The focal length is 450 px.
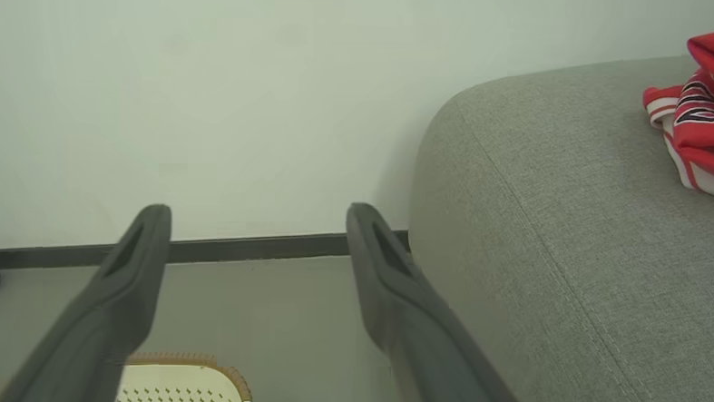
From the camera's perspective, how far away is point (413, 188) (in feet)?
2.100

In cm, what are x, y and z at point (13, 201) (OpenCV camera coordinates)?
(-60.7, -0.1, 69.7)

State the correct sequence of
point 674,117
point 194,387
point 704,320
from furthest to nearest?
1. point 194,387
2. point 674,117
3. point 704,320

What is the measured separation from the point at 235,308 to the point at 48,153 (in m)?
0.399

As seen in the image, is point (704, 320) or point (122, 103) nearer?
point (704, 320)

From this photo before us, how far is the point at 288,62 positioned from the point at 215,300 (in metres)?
0.409

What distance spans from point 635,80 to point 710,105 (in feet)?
0.552

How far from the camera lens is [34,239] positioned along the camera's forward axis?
748 mm

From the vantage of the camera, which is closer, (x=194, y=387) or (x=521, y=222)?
(x=521, y=222)

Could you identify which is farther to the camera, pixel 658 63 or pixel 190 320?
pixel 190 320

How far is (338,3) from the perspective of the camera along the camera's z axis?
556mm

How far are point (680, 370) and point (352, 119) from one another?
0.487 metres

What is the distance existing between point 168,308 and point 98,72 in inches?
15.42

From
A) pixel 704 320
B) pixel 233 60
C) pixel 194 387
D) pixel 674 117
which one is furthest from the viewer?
pixel 233 60

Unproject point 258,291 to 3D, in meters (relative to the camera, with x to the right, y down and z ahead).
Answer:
(-0.167, 0.154, 0.744)

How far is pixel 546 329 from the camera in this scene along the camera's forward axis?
11.77 inches

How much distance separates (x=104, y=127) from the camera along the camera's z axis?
63.2cm

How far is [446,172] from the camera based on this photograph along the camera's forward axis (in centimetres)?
49.6

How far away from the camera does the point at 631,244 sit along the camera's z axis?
0.305 m

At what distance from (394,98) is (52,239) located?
664mm

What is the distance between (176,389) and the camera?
1.581ft

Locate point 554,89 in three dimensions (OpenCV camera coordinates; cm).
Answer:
(19.9, -11.4, 49.3)

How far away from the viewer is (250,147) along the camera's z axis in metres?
0.668
